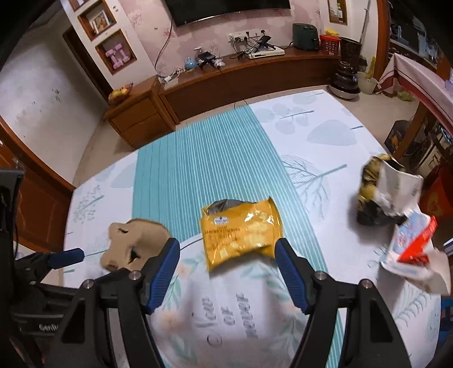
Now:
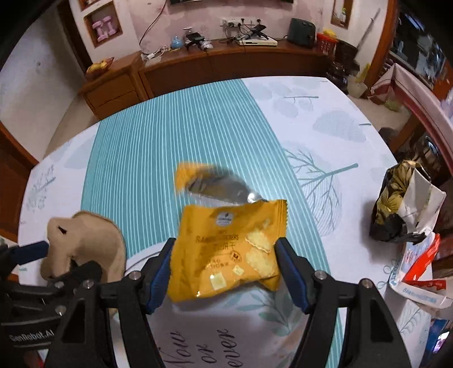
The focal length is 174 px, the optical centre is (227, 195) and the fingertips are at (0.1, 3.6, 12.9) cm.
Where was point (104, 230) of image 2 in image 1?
[155, 229]
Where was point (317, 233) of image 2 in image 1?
[309, 223]
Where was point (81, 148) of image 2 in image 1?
[125, 171]
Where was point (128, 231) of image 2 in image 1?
[173, 229]
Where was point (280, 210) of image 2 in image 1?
[273, 206]
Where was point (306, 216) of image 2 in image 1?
[300, 210]
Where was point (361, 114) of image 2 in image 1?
[353, 118]
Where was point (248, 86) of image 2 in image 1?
[254, 111]
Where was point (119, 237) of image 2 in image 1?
[167, 233]
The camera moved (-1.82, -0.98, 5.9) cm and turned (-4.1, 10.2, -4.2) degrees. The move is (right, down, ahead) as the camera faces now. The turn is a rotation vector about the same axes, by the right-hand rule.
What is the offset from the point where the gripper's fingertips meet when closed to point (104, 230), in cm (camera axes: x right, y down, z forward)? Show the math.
Match in image 1: (155, 229)
Lens distortion: too large to triangulate
Depth by eye: about 11.7 cm
Right of the camera: about -10.3 cm
Down from the camera: about 3.0 cm
From the fingertips = (right, down, depth) - fingertips = (-10.3, 3.0, 11.7) - (0.1, 3.6, 12.9) = (-10.4, -0.6, -1.2) cm
If I closed now, would that point be between the fingertips? no
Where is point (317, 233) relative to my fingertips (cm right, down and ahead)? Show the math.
Match in image 1: (309, 223)
Lens distortion: noticeable, but triangulation still works here
With the camera's turn undone = (309, 223) rotated by (4.1, -10.2, 4.2) degrees = (272, 213)
Parallax in x = 272 - 317 = -45 px
Pixels from centre = 272 - 227 = 45 px
Depth = (focal length * move right - pixels from centre * move ahead) / parallax = (174 * (-1.82) - 45 * 5.9) / (-45) = (-316.68 - 265.5) / (-45) = -582.18 / (-45) = 12.9 cm
Right of the camera: about 7.5 cm
Down from the camera: about 3.2 cm
From the fingertips = (right, down, depth) - fingertips = (7.5, 3.2, 12.9) - (0.1, 3.6, 12.9) = (7.4, -0.4, 0.0) cm
If I closed now, would that point be between the fingertips? no
